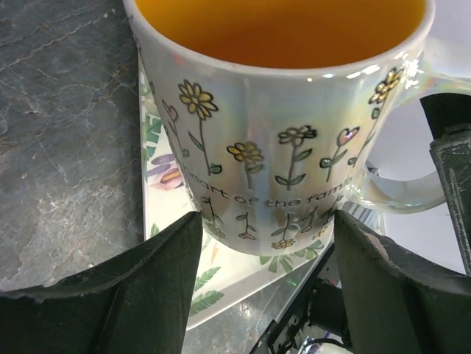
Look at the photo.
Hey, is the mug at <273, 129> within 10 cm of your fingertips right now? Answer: yes
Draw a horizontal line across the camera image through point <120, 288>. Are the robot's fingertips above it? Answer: yes
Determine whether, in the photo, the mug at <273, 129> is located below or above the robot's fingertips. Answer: above
